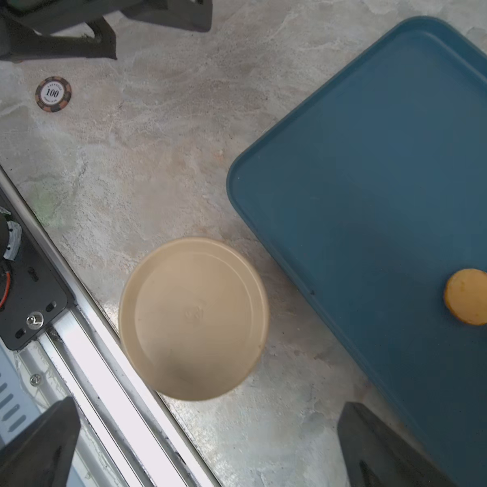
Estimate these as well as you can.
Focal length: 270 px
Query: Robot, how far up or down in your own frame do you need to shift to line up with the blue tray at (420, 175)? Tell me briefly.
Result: Offset is 39 mm up.
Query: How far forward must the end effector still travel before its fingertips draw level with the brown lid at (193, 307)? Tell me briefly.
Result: That'd be 59 mm.
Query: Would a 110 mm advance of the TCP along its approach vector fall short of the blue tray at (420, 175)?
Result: Yes
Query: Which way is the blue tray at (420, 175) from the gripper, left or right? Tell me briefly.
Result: Confirmed: right.
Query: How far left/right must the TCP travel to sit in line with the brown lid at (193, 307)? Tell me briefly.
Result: For the brown lid at (193, 307): 8 mm to the left.
